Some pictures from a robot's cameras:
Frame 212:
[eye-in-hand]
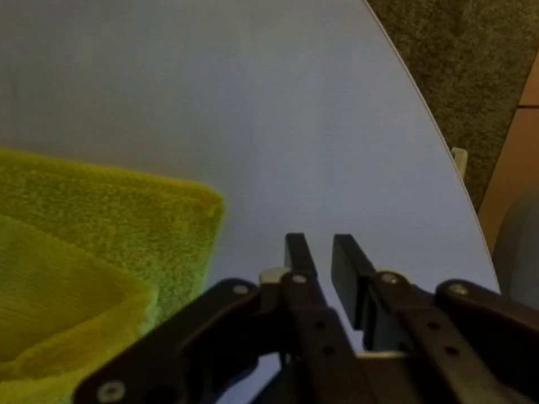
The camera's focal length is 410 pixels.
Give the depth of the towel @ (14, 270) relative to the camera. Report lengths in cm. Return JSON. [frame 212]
{"result_cm": 14.3}
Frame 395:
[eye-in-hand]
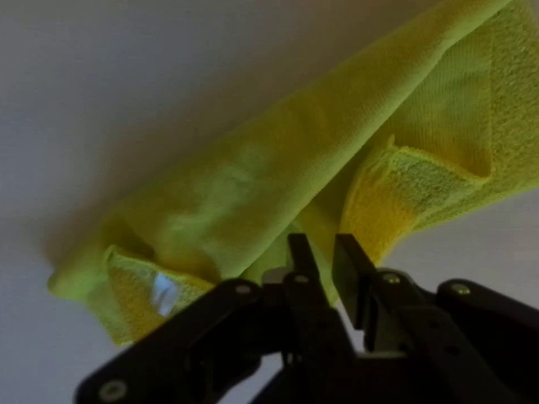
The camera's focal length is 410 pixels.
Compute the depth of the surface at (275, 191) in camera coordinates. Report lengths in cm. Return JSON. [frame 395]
{"result_cm": 23.0}
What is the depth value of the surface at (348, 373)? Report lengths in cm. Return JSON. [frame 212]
{"result_cm": 8.0}
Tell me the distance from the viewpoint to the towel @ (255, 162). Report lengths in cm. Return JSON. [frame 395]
{"result_cm": 23.1}
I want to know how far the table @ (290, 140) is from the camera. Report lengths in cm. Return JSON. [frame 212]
{"result_cm": 18.5}
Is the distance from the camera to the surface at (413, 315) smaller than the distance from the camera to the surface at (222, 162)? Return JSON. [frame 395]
{"result": true}
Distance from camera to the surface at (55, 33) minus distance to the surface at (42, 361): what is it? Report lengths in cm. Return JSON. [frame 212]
{"result_cm": -2.0}
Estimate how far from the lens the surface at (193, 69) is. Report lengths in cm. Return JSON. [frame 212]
{"result_cm": 15.6}
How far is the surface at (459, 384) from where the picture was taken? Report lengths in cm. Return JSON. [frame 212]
{"result_cm": 7.7}
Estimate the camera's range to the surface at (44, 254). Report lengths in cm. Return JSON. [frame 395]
{"result_cm": 32.4}
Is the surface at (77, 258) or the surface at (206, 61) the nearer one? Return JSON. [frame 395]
{"result": "surface at (206, 61)"}
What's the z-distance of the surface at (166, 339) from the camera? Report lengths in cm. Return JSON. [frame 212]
{"result_cm": 9.7}
